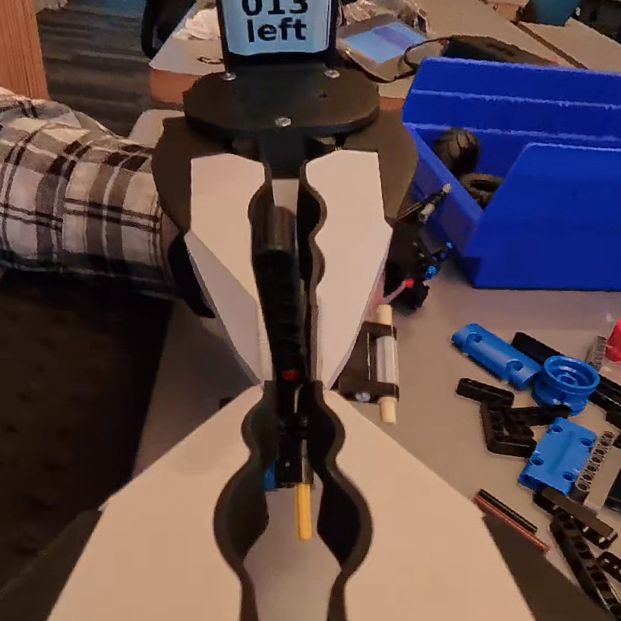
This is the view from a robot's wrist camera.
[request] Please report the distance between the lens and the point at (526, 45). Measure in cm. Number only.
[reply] 115.0
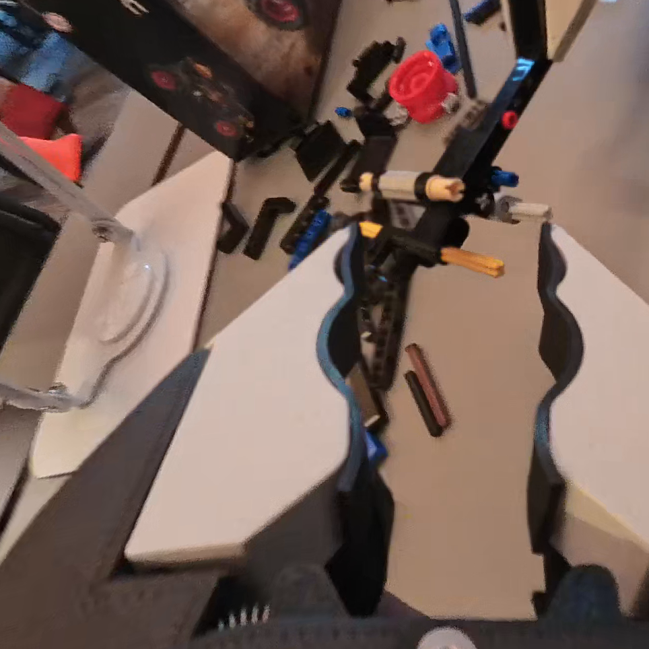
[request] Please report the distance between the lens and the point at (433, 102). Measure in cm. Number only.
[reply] 26.8
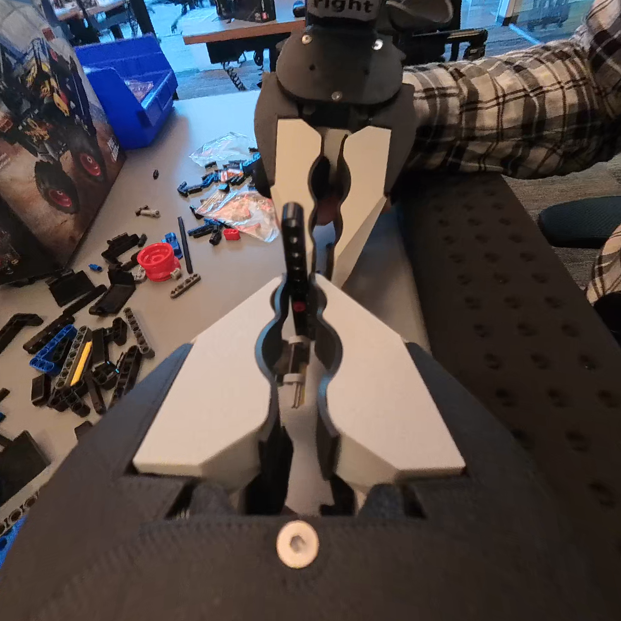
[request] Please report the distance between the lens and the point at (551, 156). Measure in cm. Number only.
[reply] 30.7
